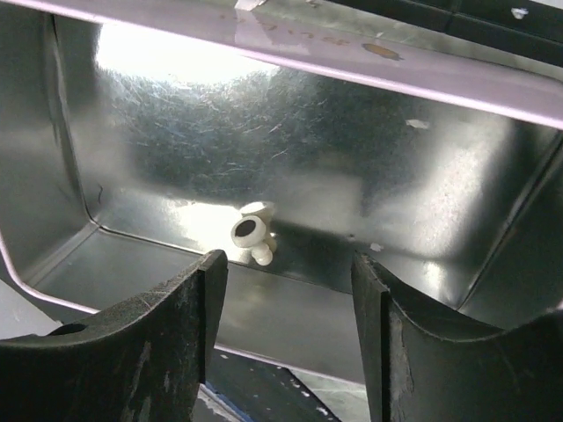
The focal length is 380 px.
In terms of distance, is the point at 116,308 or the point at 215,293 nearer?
the point at 116,308

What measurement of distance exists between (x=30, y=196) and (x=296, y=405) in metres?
0.20

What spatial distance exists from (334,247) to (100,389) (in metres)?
0.13

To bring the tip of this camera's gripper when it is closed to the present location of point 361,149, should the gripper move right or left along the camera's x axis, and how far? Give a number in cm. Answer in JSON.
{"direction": "right", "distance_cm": 2.8}

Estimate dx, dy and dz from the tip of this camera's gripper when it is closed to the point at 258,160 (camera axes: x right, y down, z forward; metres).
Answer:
(-0.012, -0.039, 0.010)

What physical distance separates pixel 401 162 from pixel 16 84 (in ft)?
0.47

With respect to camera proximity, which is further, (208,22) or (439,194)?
(439,194)

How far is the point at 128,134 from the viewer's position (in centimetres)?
16.7

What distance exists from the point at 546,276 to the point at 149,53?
159 mm

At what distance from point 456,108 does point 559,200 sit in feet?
0.15

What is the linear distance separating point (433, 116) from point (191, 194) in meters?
0.11

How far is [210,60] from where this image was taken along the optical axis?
141mm

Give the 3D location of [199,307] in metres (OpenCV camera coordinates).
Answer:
(-0.023, 0.028, 0.111)

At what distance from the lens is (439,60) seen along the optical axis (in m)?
0.11

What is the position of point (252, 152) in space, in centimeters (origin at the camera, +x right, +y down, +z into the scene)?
(-1.2, -2.4, 15.8)

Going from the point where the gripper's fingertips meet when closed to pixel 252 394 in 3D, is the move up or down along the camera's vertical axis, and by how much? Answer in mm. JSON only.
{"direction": "down", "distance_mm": 107}

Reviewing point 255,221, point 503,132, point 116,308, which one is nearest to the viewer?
point 116,308

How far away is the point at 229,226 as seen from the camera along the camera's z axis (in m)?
0.18

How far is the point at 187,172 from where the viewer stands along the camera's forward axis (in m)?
0.17

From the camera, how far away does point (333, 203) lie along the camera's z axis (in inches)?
6.38

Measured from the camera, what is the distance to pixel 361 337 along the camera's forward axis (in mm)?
120

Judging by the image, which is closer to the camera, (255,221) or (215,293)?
(215,293)

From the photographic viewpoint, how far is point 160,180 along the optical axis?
0.18 meters

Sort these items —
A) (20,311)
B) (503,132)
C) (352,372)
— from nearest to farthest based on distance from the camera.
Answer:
1. (503,132)
2. (352,372)
3. (20,311)

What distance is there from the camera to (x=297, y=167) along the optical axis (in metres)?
0.16

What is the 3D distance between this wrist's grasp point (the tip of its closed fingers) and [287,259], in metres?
0.04

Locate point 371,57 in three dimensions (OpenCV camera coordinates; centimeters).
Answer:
(2.5, -4.2, 10.2)
